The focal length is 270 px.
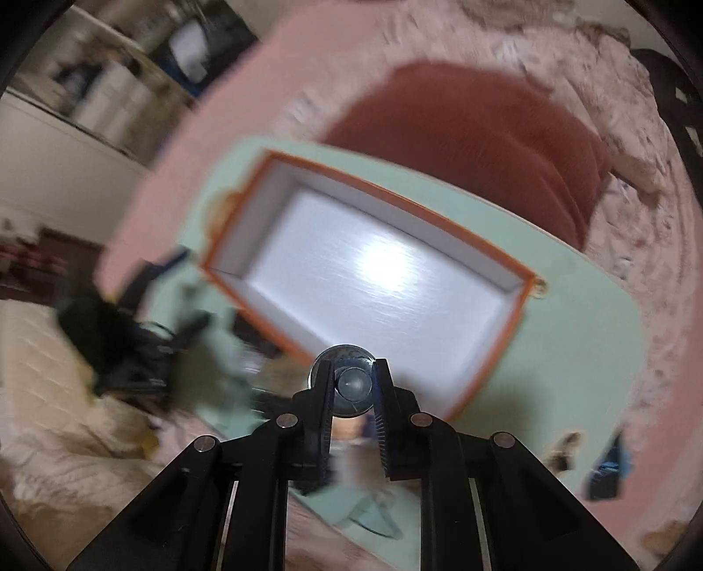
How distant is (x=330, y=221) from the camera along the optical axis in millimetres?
264

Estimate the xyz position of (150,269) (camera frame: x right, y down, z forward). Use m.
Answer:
(-0.228, -0.033, 0.244)

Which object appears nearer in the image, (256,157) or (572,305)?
(572,305)

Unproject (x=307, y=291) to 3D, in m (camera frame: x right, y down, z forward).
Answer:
(-0.043, -0.006, 0.261)

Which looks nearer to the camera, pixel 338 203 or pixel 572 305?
pixel 572 305

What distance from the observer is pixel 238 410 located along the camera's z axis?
271mm

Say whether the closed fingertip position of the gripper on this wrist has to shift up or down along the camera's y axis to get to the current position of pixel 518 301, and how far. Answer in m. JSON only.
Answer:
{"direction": "up", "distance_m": 0.034}

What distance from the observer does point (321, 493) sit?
0.754 ft

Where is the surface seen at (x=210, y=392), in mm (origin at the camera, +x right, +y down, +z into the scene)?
(-174, 116, 287)

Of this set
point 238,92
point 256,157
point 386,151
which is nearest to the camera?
point 386,151

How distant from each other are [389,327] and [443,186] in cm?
14.5

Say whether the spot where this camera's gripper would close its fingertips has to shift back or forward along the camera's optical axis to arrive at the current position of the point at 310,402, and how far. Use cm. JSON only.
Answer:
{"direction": "back", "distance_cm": 3.8}

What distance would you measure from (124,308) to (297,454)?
0.26 metres

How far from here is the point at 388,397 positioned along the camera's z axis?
93 millimetres

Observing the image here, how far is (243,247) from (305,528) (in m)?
0.33

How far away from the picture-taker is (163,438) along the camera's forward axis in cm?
31.1

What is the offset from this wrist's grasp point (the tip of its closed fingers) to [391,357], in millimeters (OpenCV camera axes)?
(34, 15, 99)

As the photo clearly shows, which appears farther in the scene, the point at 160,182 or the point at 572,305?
the point at 160,182

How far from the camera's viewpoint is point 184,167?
0.63 meters

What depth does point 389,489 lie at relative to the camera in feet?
0.69

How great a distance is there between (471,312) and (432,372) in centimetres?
6.1

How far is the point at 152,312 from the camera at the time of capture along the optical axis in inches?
13.68

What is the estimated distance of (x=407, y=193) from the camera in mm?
247

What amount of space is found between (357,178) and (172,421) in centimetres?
40.4

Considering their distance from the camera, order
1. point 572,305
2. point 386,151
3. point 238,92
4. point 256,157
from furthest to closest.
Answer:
point 238,92, point 256,157, point 386,151, point 572,305

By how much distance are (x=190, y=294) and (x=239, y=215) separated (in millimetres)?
145

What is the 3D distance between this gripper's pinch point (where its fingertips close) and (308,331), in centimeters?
13.0
